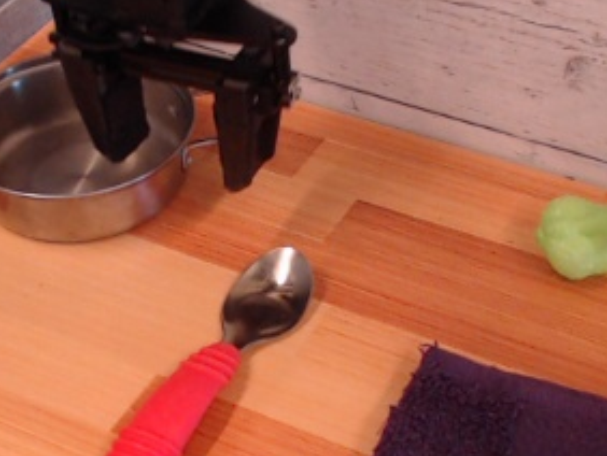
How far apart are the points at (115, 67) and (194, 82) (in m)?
0.034
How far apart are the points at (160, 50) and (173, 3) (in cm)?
3.5
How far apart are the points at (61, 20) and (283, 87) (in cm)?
9.3
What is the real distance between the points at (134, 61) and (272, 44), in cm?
6.2
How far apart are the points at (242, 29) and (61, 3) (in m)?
0.071
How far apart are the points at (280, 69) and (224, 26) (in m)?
0.025
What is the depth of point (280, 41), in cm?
45.3
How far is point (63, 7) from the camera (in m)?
0.487
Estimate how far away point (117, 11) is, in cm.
46.4
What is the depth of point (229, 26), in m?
0.460
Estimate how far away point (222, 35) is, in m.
0.457
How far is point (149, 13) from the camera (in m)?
0.459
